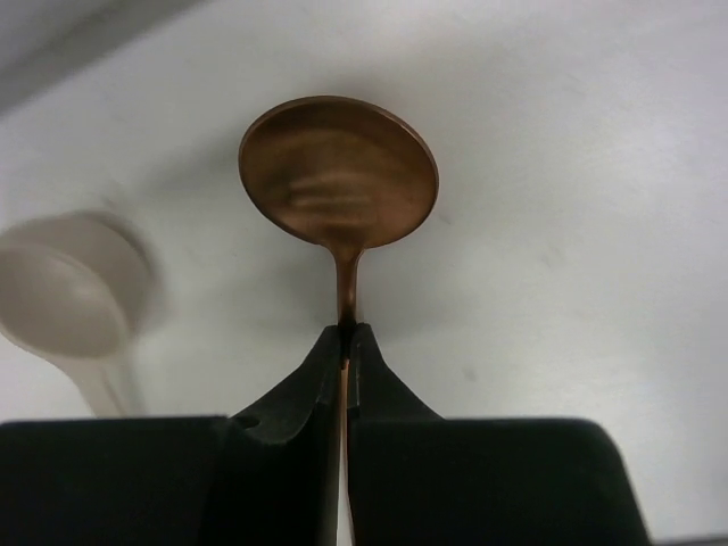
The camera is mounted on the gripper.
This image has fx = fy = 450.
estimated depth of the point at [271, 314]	154 mm
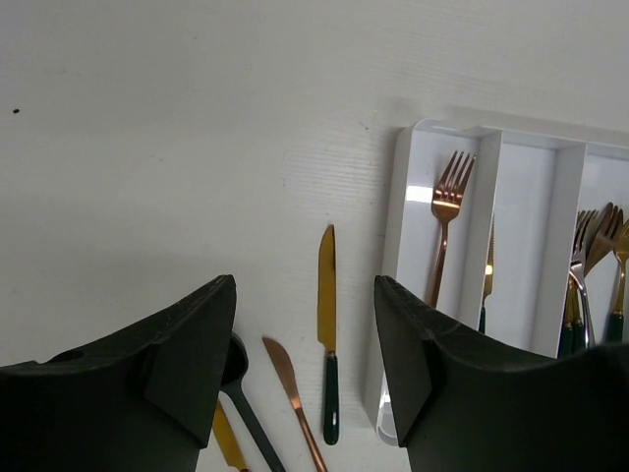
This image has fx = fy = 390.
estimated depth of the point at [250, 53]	314 mm
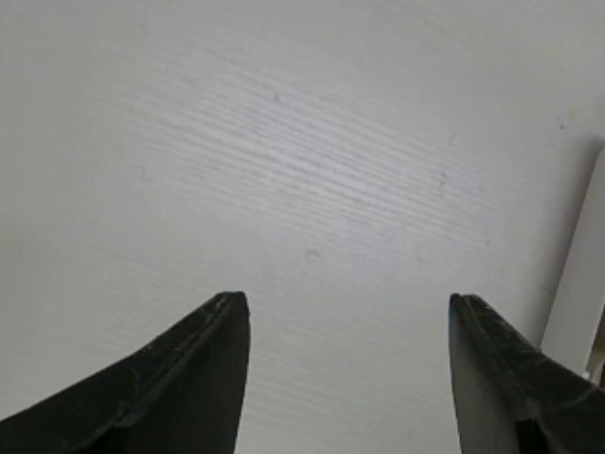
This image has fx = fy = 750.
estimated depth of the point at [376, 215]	377 mm
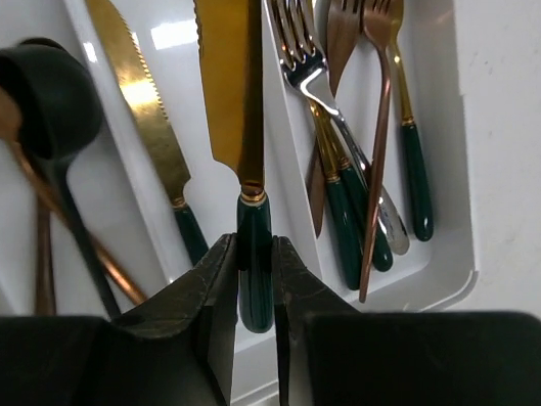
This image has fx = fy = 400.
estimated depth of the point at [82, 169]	198 mm
